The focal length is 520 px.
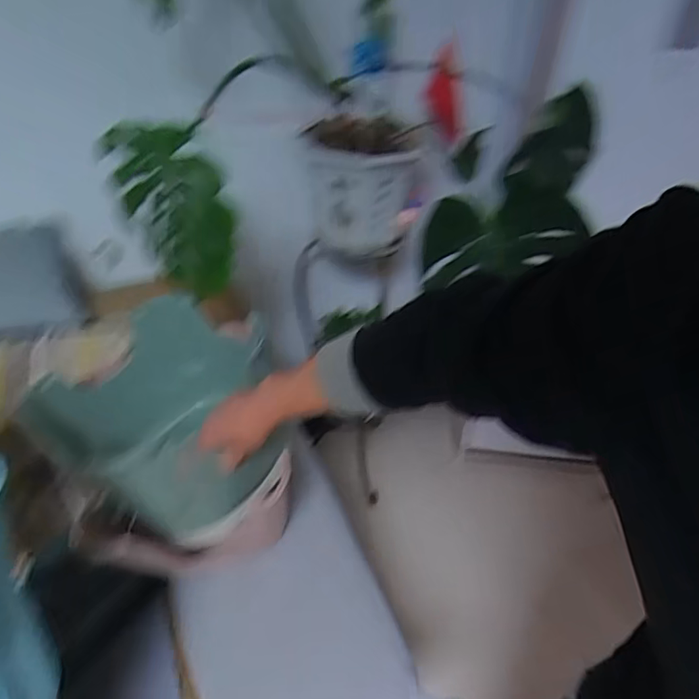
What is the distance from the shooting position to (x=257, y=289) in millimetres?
1395

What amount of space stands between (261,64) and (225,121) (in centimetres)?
11.0

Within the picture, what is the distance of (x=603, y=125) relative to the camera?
3.416 ft

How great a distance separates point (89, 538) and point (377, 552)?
127.1 cm

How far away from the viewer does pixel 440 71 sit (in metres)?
1.201

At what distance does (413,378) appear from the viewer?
45.2cm

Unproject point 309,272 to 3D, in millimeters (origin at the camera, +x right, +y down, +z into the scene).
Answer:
(-109, -206, 1409)

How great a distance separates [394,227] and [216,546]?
76.1 cm

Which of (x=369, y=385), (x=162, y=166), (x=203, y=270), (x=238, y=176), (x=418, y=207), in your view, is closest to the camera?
(x=369, y=385)

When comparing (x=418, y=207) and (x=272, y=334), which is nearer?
(x=418, y=207)

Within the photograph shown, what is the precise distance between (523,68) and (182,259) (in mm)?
806

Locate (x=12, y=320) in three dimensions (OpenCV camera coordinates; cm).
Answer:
(-76.9, -6.7, 119.6)

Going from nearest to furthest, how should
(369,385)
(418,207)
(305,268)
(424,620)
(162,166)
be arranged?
1. (369,385)
2. (162,166)
3. (418,207)
4. (305,268)
5. (424,620)

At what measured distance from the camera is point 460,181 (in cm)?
114.8

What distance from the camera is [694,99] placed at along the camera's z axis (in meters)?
1.053

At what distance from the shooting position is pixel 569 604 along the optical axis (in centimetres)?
150.6

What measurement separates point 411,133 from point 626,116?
450 mm

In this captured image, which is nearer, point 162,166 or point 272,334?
point 162,166

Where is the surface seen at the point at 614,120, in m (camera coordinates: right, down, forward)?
(0.525, -0.453, 1.039)

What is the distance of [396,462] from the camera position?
1747mm

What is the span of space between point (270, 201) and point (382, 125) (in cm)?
33.4

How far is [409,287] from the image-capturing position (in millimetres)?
1515

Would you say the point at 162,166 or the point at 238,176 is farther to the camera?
the point at 238,176
